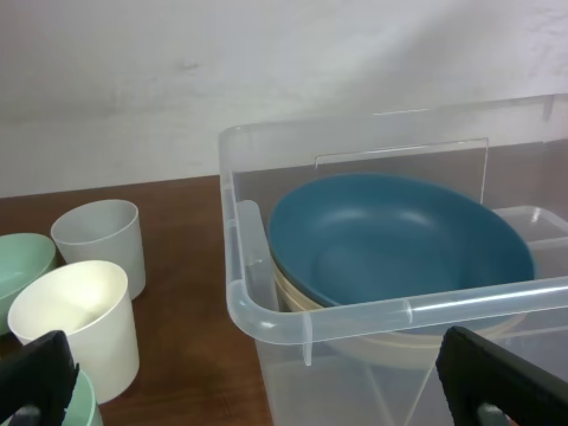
**If the wrist turned the camera toward the cup, would it be turning right or left?
[a] left
[b] right**
[a]

**If this photo were cut into a left photo and a right photo, which one, right or left, would the cup mostly be missing from?
[a] left
[b] right**
[b]

